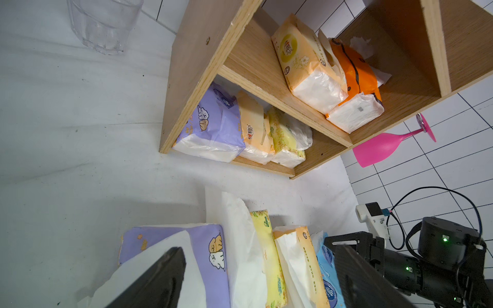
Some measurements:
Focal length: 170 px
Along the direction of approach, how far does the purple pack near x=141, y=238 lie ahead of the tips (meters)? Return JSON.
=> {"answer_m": 0.048}
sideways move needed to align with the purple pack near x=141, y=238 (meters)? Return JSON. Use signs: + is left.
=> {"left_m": 0.104}
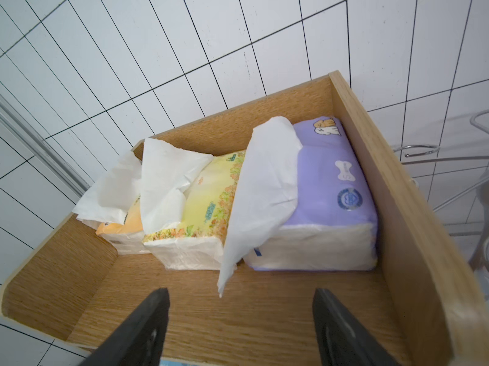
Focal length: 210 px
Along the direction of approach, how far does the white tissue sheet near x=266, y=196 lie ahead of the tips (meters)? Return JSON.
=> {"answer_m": 0.074}
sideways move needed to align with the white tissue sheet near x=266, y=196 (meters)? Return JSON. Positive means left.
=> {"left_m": -0.017}
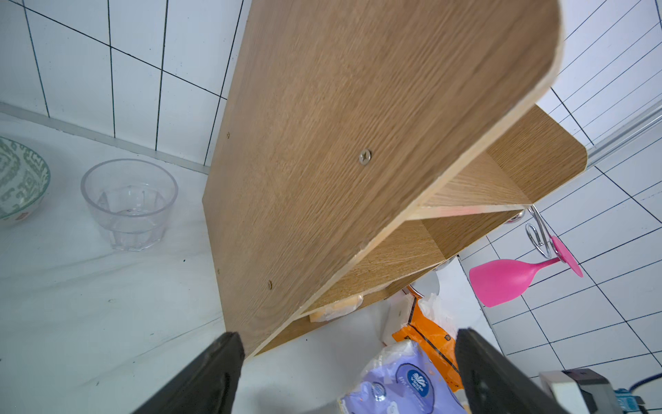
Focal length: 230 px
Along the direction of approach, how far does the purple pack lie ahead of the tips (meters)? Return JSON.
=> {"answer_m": 0.070}
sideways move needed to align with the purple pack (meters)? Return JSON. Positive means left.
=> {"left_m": -0.063}
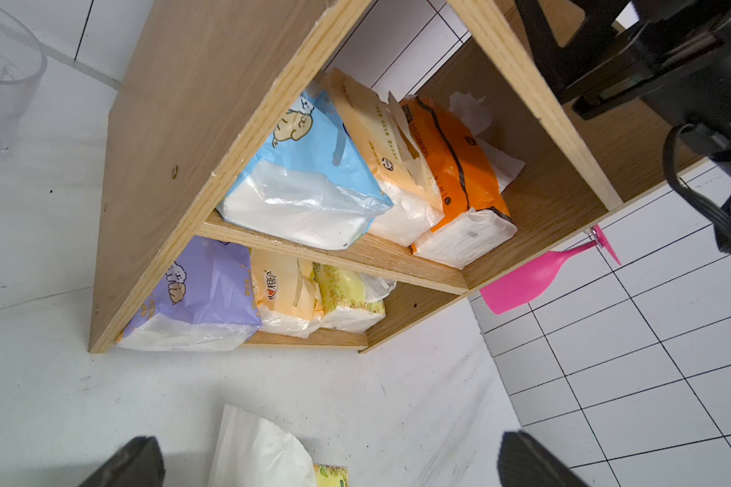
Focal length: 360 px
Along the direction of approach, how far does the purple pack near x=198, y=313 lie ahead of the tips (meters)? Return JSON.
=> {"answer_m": 0.158}
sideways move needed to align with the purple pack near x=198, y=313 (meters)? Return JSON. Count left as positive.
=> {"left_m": 0.091}
